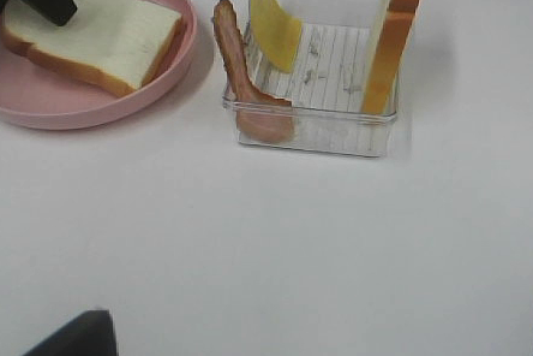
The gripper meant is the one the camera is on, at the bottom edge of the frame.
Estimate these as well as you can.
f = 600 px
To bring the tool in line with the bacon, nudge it left.
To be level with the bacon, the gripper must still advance 348 mm.
